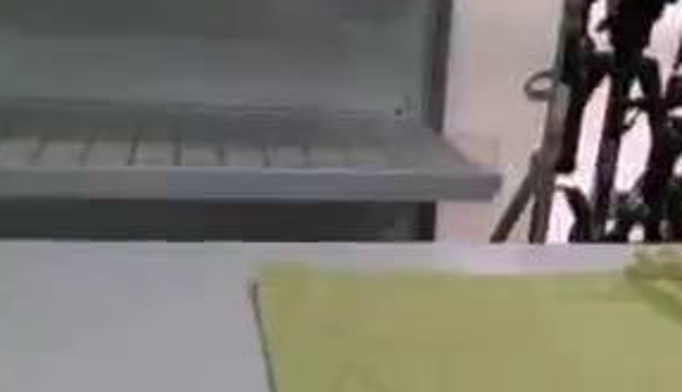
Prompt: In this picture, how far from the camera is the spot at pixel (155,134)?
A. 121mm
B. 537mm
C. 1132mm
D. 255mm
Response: C.

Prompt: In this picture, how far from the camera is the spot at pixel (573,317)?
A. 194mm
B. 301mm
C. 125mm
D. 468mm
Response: D.

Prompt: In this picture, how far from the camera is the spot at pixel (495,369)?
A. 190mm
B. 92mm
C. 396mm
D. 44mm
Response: C.

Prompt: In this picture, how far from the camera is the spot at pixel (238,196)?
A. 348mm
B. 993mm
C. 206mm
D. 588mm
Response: B.

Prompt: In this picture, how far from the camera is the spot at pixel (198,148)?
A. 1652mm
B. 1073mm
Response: B.

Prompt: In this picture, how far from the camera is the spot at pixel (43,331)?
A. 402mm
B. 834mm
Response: A.

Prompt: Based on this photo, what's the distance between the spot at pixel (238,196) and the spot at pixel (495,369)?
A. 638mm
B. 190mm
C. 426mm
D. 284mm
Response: A.

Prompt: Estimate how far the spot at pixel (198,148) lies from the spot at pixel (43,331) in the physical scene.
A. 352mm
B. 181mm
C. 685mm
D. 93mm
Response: C.

